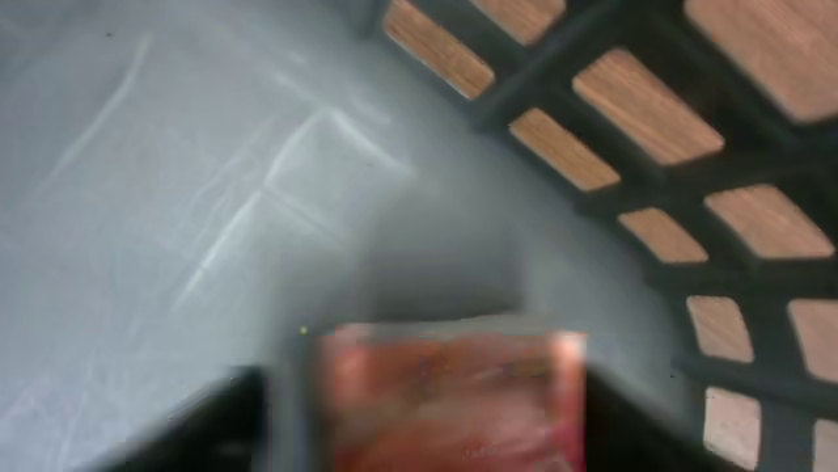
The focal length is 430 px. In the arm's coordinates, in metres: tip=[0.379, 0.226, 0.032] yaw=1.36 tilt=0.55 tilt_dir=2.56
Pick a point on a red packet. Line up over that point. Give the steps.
Red packet: pixel (445, 392)
Going straight down, the gripper lands at: (416, 387)
Error right in the picture: about 0.001 m
Error up in the picture: about 0.006 m
Picture right, in the arm's axes = (cos(yaw), sin(yaw)) = (cos(1.36), sin(1.36)) = (0.209, 0.978)
Picture up, in the arm's axes = (-sin(yaw), cos(yaw)) = (-0.978, 0.209)
Move = error right * picture right + error up * picture up = 0.001 * (0.209, 0.978) + 0.006 * (-0.978, 0.209) = (-0.006, 0.002) m
Goal = tip + move = (0.379, 0.226) + (-0.006, 0.002) = (0.373, 0.228) m
Distance to move = sqrt((-0.006)^2 + 0.002^2) = 0.006 m
Lined up already (within 0.02 m)? 0.006 < 0.02, so yes
